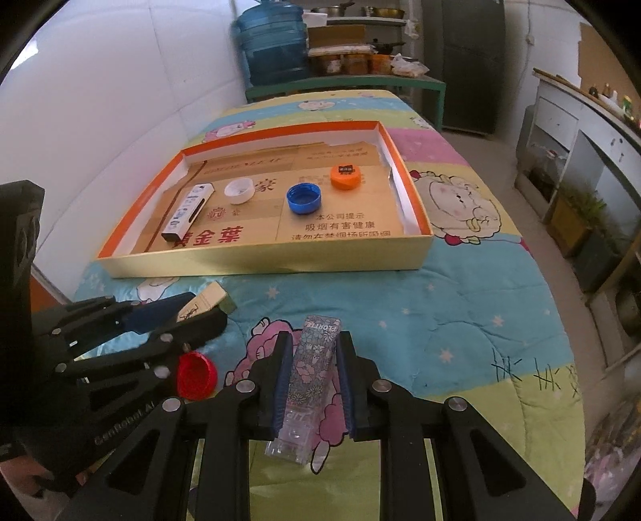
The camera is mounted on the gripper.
Operator: Wedging a spacer between the red cap at (196, 371) and the blue cap at (303, 198), should it be placed just left or right of the blue cap at (303, 198) in the image?
Robot: left
Operator: With y measured upward from the image's bottom edge, is the y of the blue cap at (303, 198) greater than the y of the red cap at (196, 371)?
Robot: yes
Operator: If depth keying removed only the more distant of the blue cap at (303, 198) and the red cap at (196, 371), would the red cap at (196, 371) stay in the picture?
Robot: yes
Operator: If the aim is to nudge the red cap at (196, 371) so it ends up further from the blue cap at (303, 198), should the gripper contact the red cap at (196, 371) on its right or left side from the camera's perspective?
Robot: right
Operator: Suppose one were moved onto the camera's line of sight to the other, both keeping their distances. Which of the blue cap at (303, 198) or the red cap at (196, 371) would be blocked?
Robot: the blue cap
